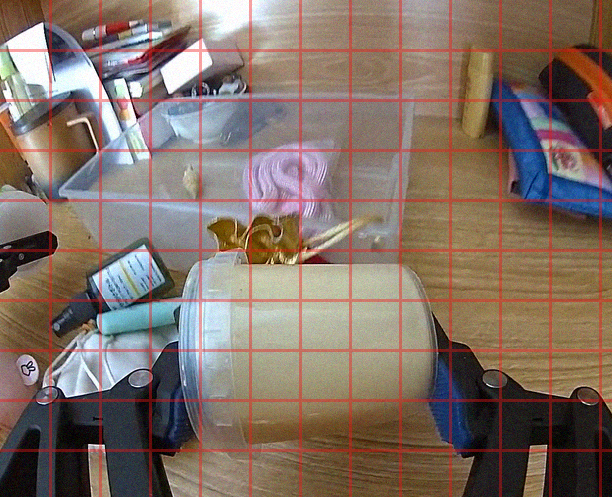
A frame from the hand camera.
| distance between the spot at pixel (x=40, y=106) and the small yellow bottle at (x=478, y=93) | 0.509 m |
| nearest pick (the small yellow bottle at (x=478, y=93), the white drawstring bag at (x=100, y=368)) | The white drawstring bag |
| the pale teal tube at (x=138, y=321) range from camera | 0.175 m |
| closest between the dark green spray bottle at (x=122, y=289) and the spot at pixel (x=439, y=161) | The dark green spray bottle at (x=122, y=289) |
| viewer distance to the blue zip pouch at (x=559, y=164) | 0.199 m |
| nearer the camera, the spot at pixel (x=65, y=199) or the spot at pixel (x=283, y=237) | The spot at pixel (x=283, y=237) |
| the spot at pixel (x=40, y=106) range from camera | 0.299 m |
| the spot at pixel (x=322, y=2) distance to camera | 0.306 m |
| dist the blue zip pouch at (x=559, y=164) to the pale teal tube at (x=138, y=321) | 0.304 m |
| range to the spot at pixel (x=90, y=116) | 0.301 m |
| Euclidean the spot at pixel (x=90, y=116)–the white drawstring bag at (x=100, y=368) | 0.291 m |
